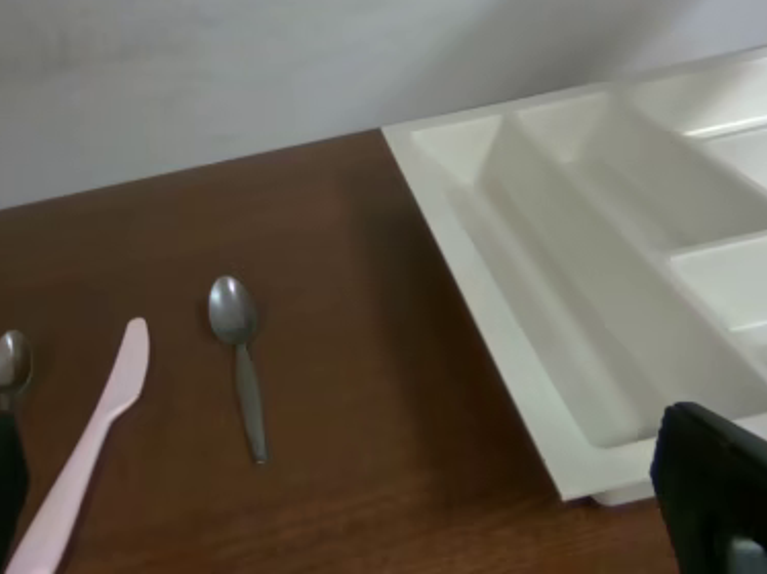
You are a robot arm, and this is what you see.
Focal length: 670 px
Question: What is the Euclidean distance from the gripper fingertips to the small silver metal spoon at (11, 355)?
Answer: 36.8 cm

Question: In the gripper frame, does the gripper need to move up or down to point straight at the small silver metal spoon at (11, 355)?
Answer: down

